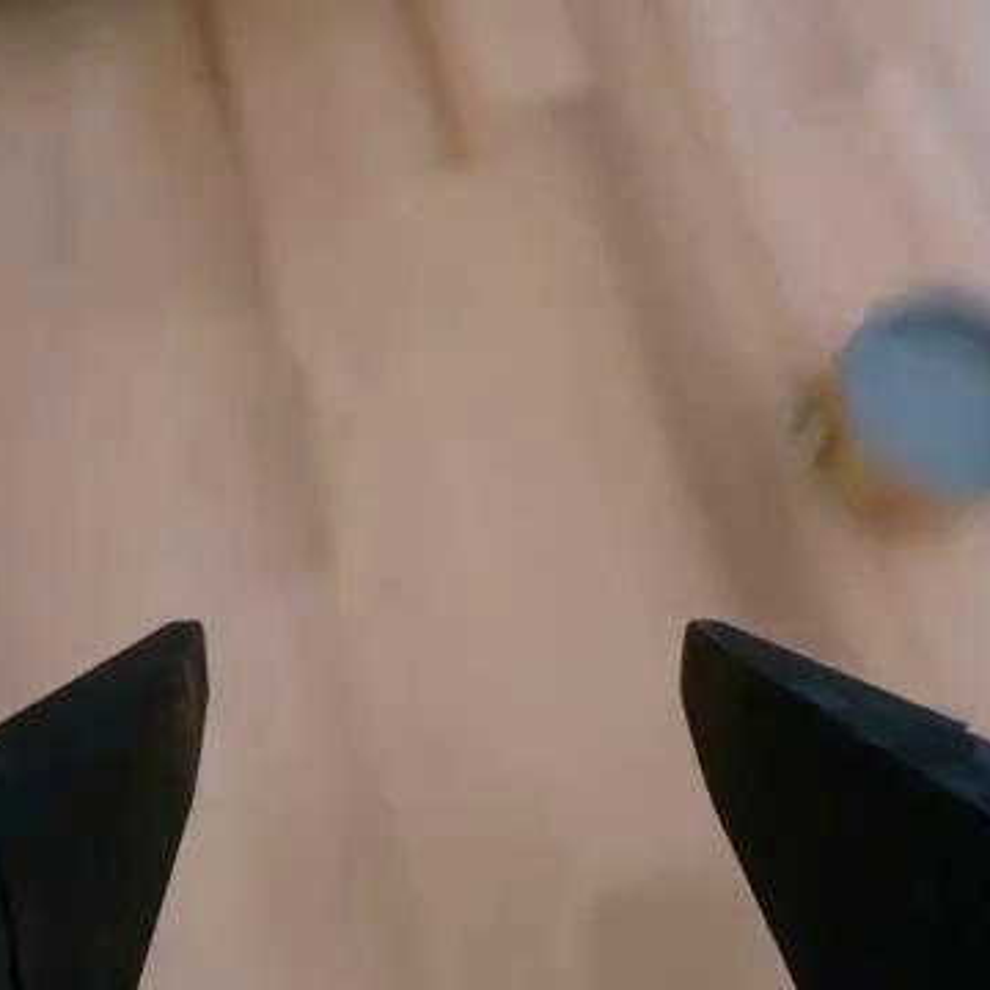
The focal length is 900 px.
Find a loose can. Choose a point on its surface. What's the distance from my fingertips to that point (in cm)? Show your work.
Where the fingertips would meet: pixel (457, 656), depth ≈ 10.9 cm
Loose can: pixel (950, 402), depth ≈ 25.6 cm
Forward = object depth - fingertip depth = 25.6 - 10.9 = 14.7 cm
Right of the fingertips ≈ 15.7 cm
Down from the fingertips ≈ -4.8 cm
Total distance = sqrt(forward^2 + right^2 + down^2) = sqrt(14.7^2 + 15.7^2 + (-4.8)^2) = 22.0 cm
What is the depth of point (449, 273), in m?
0.310
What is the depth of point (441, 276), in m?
0.310
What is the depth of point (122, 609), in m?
0.273
